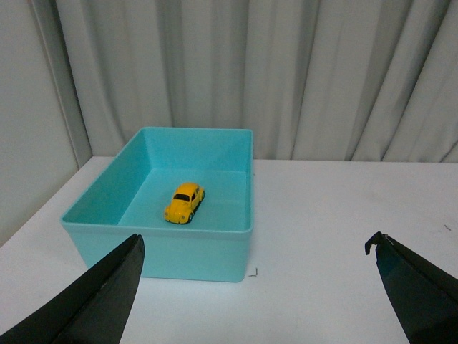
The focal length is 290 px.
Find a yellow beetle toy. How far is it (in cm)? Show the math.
Pixel: (184, 203)
Edge pixels: (173, 223), (194, 183)
Size in the image = sqrt((194 - 173)^2 + (223 - 183)^2) = 45 px
Actual size: about 8.0 cm
Depth = focal length * actual size / size in the image = 290 * 8.0 / 45 = 51.6 cm
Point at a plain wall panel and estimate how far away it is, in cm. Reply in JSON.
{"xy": [28, 122], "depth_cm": 50.4}
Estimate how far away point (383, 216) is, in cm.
52.5
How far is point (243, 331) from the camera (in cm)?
33.4
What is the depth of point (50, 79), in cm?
54.7
